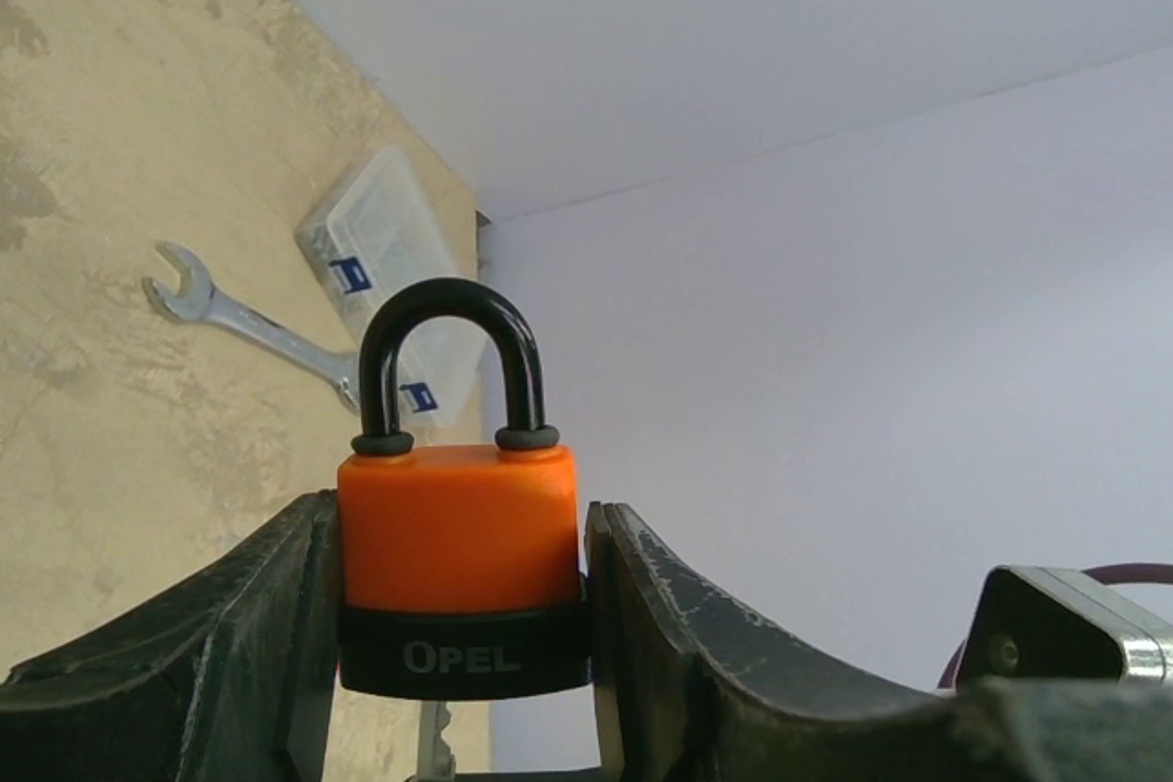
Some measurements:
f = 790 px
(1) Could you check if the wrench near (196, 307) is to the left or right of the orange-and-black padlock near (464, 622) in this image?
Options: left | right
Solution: left
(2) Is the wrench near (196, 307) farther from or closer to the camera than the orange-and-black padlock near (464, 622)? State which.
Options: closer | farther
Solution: farther
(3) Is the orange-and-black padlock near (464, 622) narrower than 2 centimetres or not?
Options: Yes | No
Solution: No
